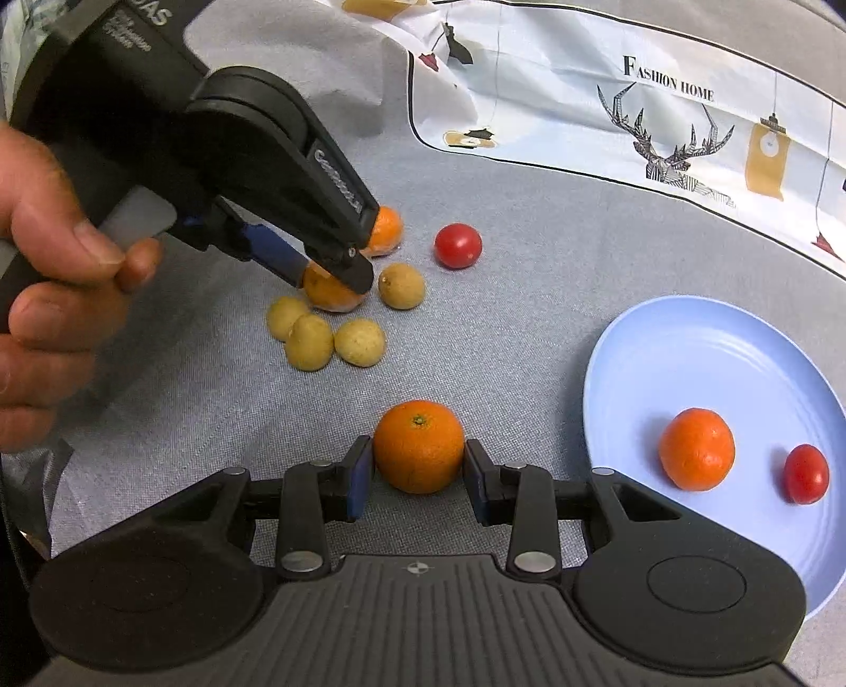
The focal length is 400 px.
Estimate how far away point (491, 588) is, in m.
0.051
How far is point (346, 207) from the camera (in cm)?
13.2
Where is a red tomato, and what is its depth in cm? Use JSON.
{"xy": [456, 242], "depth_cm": 24.7}
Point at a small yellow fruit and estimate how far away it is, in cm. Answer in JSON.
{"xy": [401, 282], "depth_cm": 22.4}
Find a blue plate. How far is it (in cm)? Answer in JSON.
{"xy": [674, 354], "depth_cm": 19.9}
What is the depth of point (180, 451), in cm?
17.4
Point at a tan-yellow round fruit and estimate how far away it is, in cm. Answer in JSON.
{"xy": [359, 340], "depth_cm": 19.8}
